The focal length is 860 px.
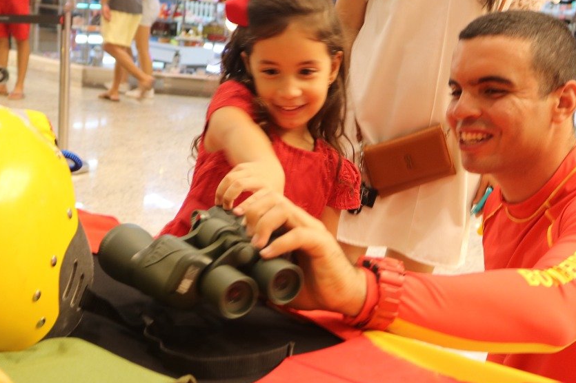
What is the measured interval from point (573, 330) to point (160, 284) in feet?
1.82

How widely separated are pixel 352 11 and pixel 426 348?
4.48 ft

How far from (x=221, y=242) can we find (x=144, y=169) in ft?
14.4

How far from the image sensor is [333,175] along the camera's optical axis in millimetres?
1880

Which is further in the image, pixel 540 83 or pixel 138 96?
pixel 138 96

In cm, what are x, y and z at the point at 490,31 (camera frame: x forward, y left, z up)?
(148, -34, 27)

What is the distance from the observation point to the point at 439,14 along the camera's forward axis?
2157mm

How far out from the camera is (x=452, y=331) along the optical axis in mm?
1154

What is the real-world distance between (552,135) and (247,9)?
68 centimetres

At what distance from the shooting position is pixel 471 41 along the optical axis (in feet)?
4.90

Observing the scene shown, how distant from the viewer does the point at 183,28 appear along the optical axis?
372 inches

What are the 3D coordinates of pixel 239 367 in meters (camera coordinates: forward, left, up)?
(1.06, 0.06, -0.22)

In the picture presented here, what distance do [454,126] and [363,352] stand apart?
55 cm

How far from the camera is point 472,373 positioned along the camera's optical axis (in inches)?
42.7

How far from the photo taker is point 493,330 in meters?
1.14

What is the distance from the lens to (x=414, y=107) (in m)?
2.22

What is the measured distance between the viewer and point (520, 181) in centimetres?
154

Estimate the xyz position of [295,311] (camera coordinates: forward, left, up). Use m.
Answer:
(1.31, -0.01, -0.18)

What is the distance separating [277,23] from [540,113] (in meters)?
0.55

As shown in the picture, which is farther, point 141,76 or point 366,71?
point 141,76

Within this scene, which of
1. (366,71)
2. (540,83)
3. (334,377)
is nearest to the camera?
(334,377)

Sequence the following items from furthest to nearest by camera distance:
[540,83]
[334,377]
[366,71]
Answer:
[366,71]
[540,83]
[334,377]

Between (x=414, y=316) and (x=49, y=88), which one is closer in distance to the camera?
(x=414, y=316)
